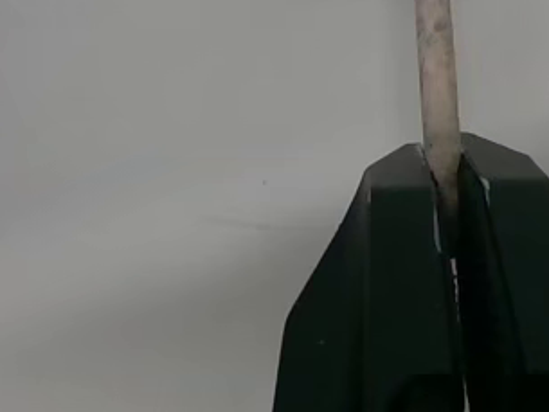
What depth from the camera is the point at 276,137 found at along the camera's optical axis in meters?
0.124

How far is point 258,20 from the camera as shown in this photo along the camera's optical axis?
12.6cm

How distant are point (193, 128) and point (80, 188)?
0.022 m

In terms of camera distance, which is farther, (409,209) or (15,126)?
(15,126)

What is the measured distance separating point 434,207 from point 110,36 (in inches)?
3.15

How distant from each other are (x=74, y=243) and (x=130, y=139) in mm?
20

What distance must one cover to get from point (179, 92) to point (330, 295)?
67 mm

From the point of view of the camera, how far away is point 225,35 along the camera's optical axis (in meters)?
0.127

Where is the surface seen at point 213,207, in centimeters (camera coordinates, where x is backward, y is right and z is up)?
(-12.4, -1.0, 0.0)

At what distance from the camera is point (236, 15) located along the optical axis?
12.7 centimetres

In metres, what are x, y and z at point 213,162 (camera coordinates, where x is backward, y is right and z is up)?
(-0.125, -0.010, 0.008)

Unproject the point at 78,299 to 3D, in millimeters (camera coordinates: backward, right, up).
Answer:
(-126, -32, -15)

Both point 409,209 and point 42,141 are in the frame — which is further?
point 42,141

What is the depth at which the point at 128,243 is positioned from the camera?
126mm

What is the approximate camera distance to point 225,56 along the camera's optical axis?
0.126m

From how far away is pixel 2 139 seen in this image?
13.1 cm

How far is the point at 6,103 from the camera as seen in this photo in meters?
0.132

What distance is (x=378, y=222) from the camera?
0.234ft

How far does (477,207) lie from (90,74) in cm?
8.2

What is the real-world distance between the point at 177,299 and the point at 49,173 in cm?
3.2

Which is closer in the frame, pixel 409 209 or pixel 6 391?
pixel 409 209
